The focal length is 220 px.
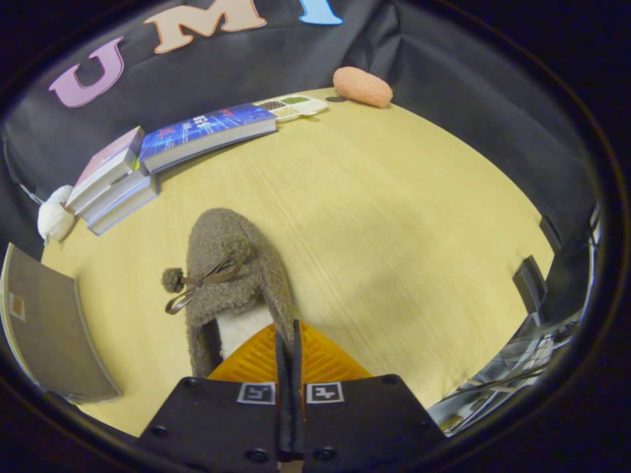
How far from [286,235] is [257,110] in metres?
0.357

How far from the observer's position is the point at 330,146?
0.345 m

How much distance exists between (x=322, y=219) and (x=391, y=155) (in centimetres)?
19.7

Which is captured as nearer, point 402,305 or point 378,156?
point 402,305

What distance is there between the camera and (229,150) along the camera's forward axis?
1.167 ft

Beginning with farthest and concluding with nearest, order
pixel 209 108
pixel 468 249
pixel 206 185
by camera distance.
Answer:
pixel 209 108 → pixel 206 185 → pixel 468 249

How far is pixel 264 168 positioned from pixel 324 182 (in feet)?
0.334

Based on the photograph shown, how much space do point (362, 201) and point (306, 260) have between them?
0.387 feet

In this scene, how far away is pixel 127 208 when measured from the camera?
0.902ft

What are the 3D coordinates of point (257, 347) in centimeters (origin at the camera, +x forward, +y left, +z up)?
(10.5, 3.1, -7.3)

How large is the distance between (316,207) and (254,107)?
0.359 metres

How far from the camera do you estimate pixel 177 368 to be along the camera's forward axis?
0.156m

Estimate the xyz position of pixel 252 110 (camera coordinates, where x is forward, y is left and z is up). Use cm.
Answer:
(38.9, 13.1, 32.8)

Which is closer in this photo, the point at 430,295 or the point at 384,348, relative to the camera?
the point at 384,348

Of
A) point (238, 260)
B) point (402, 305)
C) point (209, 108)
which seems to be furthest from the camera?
point (209, 108)

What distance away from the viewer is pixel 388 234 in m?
0.246

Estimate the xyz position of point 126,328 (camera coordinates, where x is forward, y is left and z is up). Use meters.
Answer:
(0.175, 0.246, -0.139)

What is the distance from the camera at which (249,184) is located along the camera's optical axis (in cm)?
30.0

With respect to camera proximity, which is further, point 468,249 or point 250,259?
point 468,249

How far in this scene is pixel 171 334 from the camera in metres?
0.180

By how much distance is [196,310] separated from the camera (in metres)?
0.134

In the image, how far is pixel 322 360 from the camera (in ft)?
0.314

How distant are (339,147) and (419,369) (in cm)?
38.1
